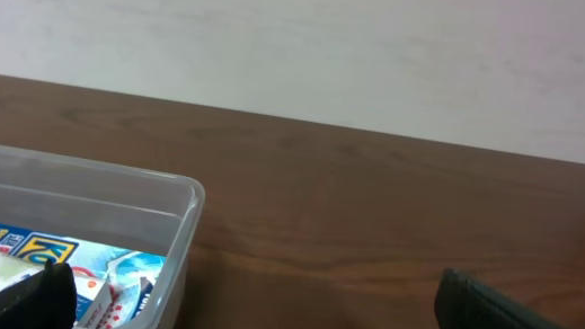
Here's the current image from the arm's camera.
the container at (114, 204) axial distance ahead of gripper ... 0.16 m
